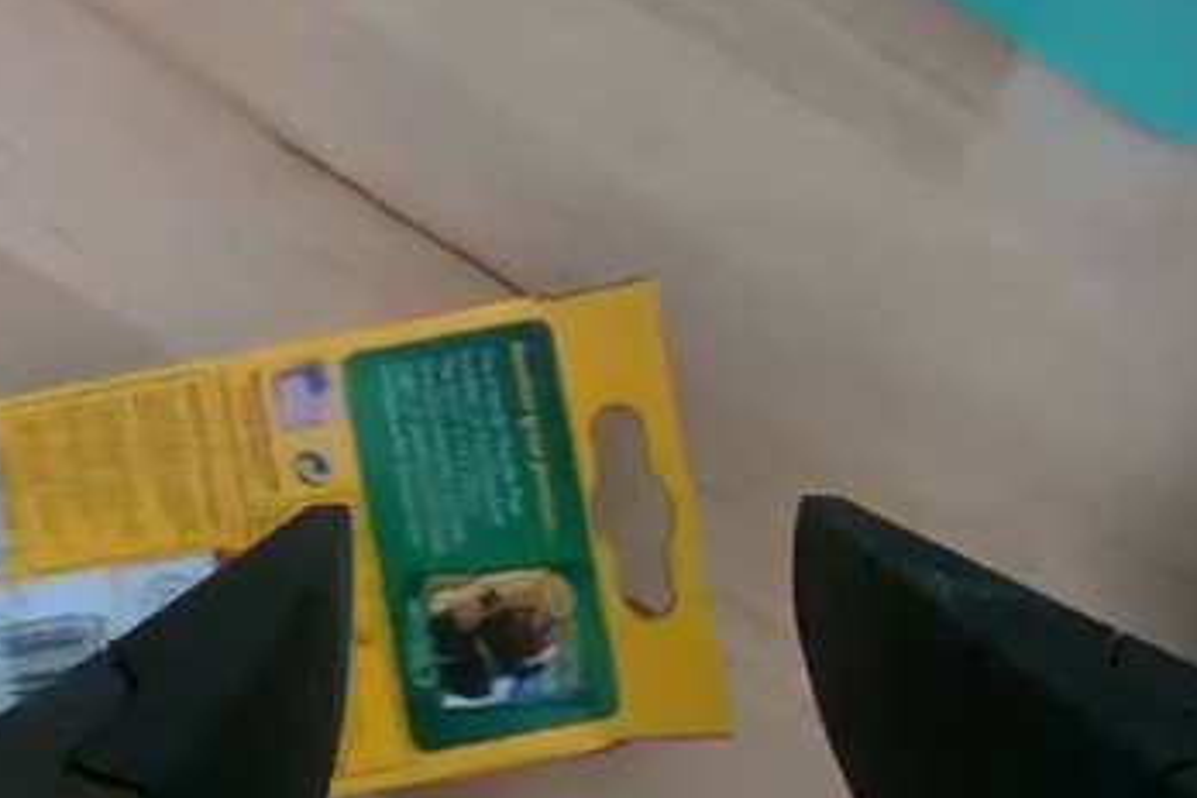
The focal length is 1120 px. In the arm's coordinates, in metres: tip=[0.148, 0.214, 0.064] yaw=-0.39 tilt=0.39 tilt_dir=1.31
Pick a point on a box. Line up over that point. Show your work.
Box: pixel (469, 424)
Spot straight below the gripper: (581, 505)
Offset right in the picture ≈ -0.017 m
Offset up in the picture ≈ 0.012 m
Picture right, in the arm's axes = (cos(yaw), sin(yaw)) = (cos(-0.39), sin(-0.39)) = (0.925, -0.380)
Picture up, in the arm's axes = (-sin(yaw), cos(yaw)) = (0.380, 0.925)
Move = offset right × picture right + offset up × picture up = -0.017 × (0.925, -0.380) + 0.012 × (0.380, 0.925) = (-0.011, 0.018) m
Goal = tip + move = (0.148, 0.214) + (-0.011, 0.018) = (0.137, 0.232) m
Length of the move = √((-0.011)² + 0.018²) = 0.021 m
Lined up to begin with (within 0.02 m)? 0.021 ≥ 0.02, so no
